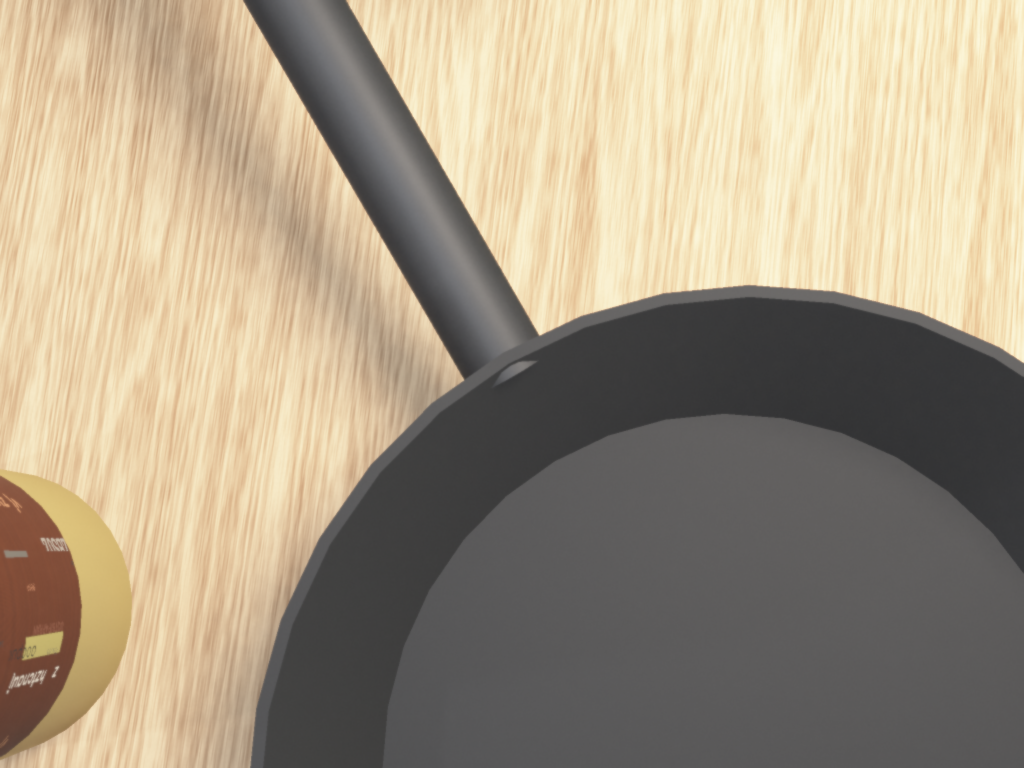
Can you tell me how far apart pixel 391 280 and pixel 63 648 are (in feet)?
0.425

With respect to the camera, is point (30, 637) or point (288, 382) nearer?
point (30, 637)

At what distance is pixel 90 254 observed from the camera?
1.146 ft

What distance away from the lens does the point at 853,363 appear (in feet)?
1.038

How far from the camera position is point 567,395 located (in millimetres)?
318

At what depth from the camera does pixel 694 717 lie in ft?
1.077

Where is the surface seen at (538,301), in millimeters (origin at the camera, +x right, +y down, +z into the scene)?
(7, -23, 348)

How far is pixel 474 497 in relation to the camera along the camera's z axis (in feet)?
1.072

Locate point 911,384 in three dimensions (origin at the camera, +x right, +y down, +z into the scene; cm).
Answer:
(10.2, 0.0, 31.6)

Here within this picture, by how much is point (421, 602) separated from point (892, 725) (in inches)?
5.06

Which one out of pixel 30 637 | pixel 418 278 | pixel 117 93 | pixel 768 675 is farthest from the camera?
pixel 117 93

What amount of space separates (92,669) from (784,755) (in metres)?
0.179

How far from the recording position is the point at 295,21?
11.57 inches

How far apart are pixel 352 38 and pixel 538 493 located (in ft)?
0.417

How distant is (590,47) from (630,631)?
0.165 m

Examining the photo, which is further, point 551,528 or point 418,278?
point 551,528

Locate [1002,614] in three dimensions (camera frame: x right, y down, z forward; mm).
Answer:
(131, 62, 332)

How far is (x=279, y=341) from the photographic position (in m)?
0.346

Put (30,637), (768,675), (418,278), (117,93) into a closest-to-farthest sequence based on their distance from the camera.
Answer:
(30,637), (418,278), (768,675), (117,93)

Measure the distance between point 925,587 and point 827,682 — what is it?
1.45 inches

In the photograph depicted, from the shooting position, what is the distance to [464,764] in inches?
12.86

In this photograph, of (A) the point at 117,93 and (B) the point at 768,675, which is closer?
(B) the point at 768,675

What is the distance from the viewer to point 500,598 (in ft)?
1.091
